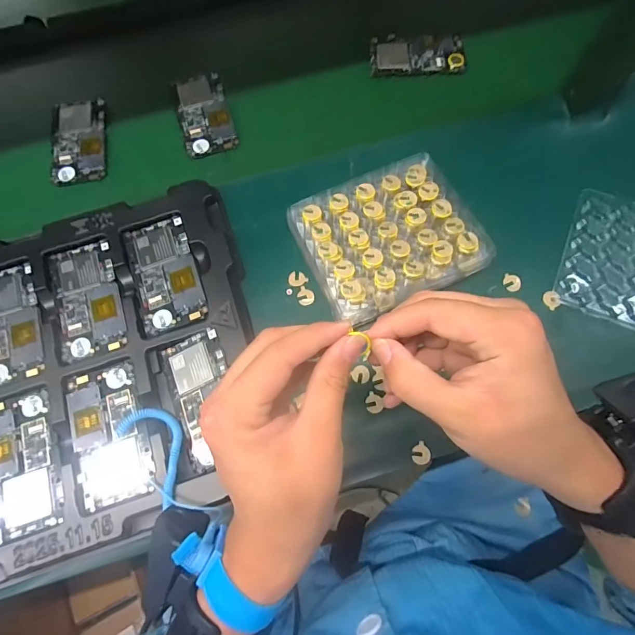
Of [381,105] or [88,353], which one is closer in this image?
[88,353]

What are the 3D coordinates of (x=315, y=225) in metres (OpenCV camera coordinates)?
(-0.002, -0.095, 0.423)

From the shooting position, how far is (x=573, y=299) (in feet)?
1.41

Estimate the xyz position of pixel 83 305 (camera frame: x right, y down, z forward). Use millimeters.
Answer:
(-242, -12, 427)

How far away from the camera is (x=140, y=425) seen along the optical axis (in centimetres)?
39.1

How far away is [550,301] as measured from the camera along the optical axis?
17.15 inches

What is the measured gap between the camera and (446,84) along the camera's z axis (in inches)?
21.55

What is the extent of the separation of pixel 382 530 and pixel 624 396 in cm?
32.9

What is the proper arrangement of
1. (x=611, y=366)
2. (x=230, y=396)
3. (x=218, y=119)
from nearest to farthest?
(x=230, y=396) < (x=611, y=366) < (x=218, y=119)

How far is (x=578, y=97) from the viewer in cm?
47.2

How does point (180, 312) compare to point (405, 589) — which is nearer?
point (405, 589)

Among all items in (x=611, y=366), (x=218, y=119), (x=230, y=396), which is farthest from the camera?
(x=218, y=119)

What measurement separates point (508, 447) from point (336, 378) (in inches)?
4.11

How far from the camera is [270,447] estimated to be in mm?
214

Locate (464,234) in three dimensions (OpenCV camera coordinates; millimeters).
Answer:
(148, -84, 414)

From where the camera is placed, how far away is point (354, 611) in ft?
1.02

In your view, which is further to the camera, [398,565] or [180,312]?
[180,312]

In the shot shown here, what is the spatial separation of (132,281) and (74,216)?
112 millimetres

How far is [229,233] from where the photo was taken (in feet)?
1.51

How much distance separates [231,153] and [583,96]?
413mm

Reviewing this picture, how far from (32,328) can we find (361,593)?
398 millimetres

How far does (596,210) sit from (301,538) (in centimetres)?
45.8

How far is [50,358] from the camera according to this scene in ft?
1.34
